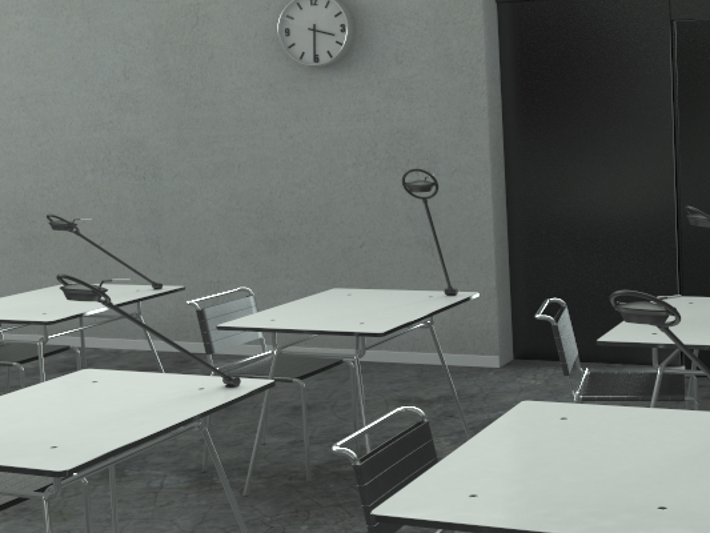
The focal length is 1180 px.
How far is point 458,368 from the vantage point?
648 centimetres

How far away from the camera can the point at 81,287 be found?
3.08m

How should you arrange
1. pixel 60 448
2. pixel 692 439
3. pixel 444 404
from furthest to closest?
1. pixel 444 404
2. pixel 60 448
3. pixel 692 439

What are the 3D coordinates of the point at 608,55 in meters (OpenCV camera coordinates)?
(1.33, -1.11, 6.09)

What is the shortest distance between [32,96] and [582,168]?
140 inches

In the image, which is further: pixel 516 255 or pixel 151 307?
pixel 151 307

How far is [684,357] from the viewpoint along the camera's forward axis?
6196mm

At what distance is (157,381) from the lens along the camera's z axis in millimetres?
3586

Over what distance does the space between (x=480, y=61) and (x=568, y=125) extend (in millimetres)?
585

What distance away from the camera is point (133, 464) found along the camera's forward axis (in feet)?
16.7

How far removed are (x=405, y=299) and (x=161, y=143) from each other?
2870 millimetres

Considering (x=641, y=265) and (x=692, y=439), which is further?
(x=641, y=265)

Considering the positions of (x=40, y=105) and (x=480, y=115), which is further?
(x=40, y=105)

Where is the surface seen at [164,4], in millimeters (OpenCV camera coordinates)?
(-1123, -1552, 7065)

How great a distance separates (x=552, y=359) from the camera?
6.51 m

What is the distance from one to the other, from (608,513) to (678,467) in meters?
0.32

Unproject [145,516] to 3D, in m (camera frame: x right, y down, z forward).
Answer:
(-0.75, 0.90, 4.42)

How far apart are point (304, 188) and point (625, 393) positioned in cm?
313

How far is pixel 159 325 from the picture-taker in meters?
7.44

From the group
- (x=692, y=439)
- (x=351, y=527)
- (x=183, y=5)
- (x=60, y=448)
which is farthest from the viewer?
(x=183, y=5)

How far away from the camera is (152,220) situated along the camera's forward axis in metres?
7.33

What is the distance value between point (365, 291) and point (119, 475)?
125cm

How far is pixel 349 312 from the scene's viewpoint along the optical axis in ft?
15.1
